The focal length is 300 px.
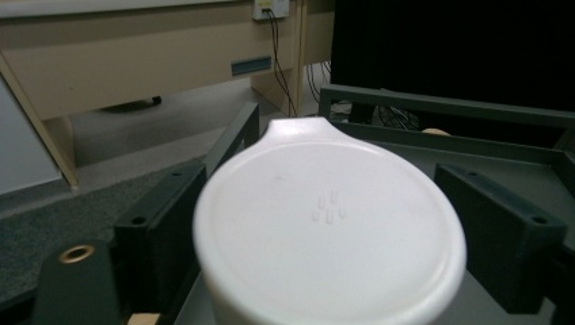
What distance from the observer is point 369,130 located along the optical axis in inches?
13.55

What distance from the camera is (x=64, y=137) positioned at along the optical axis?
138.0 cm

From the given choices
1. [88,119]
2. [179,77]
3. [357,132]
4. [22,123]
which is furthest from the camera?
[88,119]

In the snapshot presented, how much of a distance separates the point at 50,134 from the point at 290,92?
44.66 inches

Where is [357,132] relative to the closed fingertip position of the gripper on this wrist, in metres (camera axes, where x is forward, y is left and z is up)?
(0.229, -0.071, 0.044)

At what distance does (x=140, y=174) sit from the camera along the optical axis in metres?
1.398

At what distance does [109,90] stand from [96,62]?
11.1 centimetres

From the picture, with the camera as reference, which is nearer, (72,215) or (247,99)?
(72,215)

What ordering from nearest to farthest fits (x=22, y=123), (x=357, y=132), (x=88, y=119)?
(x=357, y=132) → (x=22, y=123) → (x=88, y=119)

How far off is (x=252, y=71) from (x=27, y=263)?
3.970ft

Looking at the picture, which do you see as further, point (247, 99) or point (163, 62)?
point (247, 99)

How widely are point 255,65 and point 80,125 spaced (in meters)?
1.109

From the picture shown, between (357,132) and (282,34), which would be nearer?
(357,132)

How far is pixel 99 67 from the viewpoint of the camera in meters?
1.104

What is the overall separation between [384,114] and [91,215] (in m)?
1.384

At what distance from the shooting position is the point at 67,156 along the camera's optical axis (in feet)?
4.292

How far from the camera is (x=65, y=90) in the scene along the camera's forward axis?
1.082 metres

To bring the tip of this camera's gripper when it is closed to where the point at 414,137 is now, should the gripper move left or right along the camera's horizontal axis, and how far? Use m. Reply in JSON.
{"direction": "right", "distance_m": 0.140}

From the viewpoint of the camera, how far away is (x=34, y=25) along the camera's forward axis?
94.2 centimetres

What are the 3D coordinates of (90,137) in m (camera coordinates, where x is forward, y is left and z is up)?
(1.620, 1.094, 0.143)

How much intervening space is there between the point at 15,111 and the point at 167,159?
0.605 m

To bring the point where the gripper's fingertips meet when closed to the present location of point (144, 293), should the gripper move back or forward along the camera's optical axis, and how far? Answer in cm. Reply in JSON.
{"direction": "back", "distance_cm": 4.3}

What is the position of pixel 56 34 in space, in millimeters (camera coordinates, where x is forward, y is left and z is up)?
(983, 778, 433)

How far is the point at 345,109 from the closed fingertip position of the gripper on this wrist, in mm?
1737

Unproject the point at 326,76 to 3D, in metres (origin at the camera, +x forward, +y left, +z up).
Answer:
(1.958, -0.255, 0.577)

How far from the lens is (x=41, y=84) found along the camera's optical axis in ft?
3.381

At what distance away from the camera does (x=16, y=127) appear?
40.86 inches
